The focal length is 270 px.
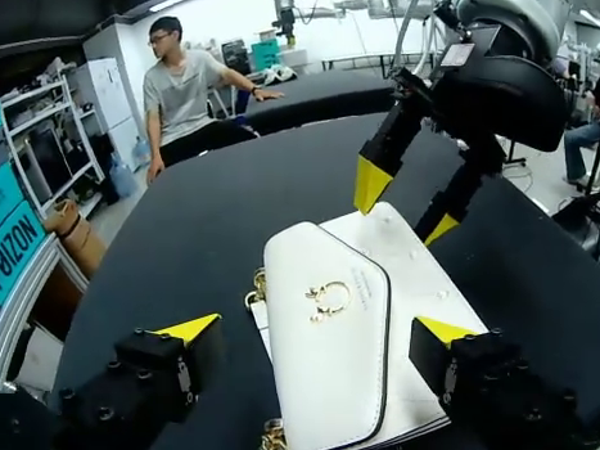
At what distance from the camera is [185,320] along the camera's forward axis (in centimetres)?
25.9

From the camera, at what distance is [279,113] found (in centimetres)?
102.7

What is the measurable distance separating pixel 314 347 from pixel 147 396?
120 millimetres

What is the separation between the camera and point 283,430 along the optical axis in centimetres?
12.7

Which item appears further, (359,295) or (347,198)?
(347,198)

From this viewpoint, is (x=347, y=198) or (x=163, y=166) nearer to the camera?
(x=347, y=198)

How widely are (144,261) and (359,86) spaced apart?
1.113m

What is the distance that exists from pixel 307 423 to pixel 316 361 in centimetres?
3.9

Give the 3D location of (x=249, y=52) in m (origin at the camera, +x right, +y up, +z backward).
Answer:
(-0.918, 3.006, -4.010)

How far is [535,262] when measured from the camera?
21.0cm

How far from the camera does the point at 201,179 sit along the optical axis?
0.564 meters

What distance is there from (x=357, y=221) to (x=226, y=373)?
18.1 cm

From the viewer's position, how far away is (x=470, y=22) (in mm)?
141

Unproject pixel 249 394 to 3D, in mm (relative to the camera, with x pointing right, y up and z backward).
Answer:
(-42, -135, -186)

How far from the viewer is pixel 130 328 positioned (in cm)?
26.1

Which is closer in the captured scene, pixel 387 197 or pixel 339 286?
pixel 339 286

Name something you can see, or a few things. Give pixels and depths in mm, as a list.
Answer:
- bag (330, 345): 153 mm

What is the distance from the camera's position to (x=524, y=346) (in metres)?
0.151
